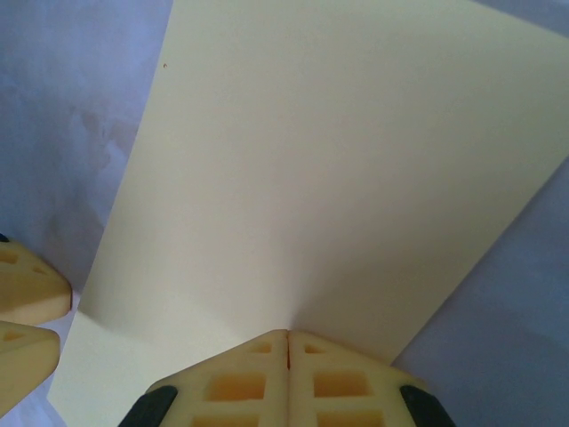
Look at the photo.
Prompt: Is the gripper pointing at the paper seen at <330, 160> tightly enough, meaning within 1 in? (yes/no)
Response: no

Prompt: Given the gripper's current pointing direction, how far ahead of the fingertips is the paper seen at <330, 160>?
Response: Close to 1.0 cm.

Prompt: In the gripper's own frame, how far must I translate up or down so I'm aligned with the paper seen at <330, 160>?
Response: The gripper should go 4.9 cm up.

